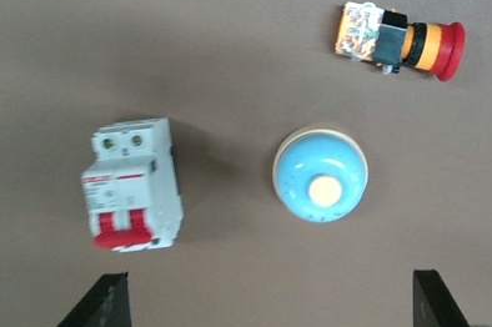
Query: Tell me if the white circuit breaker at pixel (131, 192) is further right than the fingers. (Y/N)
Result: N.
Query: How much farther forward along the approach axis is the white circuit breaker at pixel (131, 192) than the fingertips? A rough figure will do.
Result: 4 inches.
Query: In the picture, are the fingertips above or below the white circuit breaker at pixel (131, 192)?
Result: Below.
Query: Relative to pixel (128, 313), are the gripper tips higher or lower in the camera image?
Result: Higher.
